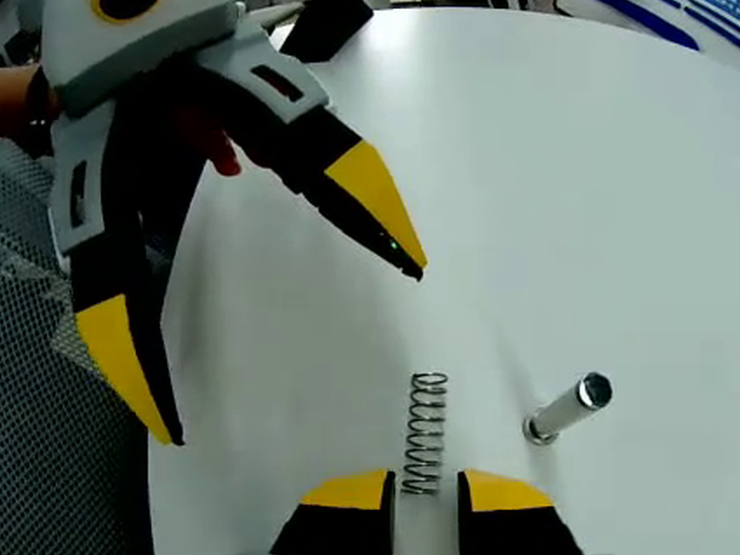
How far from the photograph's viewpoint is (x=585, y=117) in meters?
0.263

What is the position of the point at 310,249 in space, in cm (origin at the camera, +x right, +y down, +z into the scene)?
(-3.3, -1.6, 20.4)

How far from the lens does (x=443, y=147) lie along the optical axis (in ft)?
0.808

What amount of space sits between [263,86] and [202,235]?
0.449ft

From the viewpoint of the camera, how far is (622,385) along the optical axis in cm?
13.7

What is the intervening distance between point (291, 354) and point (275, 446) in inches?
1.74

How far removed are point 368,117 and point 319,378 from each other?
0.213 metres

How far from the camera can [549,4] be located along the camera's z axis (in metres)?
1.688

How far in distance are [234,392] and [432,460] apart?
0.096m

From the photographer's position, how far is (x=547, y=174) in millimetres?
220

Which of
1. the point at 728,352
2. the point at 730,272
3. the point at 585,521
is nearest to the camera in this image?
the point at 585,521

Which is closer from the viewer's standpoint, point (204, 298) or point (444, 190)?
point (204, 298)

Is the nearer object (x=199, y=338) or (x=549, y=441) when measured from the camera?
(x=549, y=441)

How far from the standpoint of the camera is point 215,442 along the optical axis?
0.148 meters

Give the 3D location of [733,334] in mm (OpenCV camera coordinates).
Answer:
(213, 31, 135)

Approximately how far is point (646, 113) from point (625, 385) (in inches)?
12.04

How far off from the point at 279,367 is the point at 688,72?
27.90 inches

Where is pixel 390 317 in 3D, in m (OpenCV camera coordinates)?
(0.010, 0.019, 0.174)

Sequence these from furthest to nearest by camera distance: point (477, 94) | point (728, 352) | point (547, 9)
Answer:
point (547, 9) → point (477, 94) → point (728, 352)

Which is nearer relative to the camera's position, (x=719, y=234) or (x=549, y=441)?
(x=549, y=441)

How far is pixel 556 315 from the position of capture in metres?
0.162

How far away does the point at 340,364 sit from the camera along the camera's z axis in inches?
6.43

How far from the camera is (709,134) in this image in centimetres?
25.2
